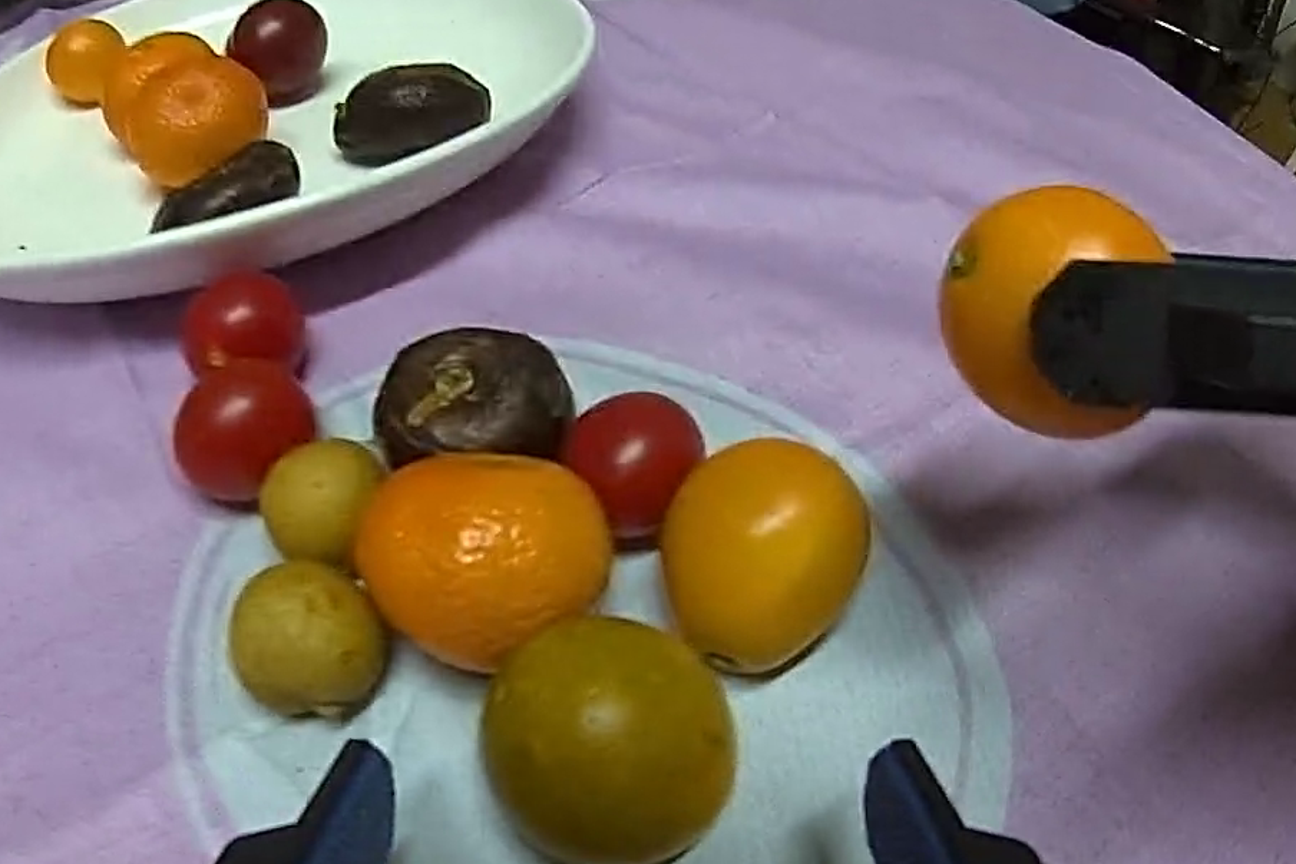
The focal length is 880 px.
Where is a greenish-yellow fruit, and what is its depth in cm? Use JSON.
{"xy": [608, 744], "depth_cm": 11.7}
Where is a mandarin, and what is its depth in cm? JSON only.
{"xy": [482, 558], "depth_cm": 13.3}
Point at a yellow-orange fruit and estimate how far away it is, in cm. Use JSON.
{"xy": [766, 553], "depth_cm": 14.2}
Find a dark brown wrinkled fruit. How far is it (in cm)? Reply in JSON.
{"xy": [473, 396], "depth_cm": 17.2}
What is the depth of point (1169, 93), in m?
0.37
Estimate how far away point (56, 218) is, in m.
0.23
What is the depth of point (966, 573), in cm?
17.8
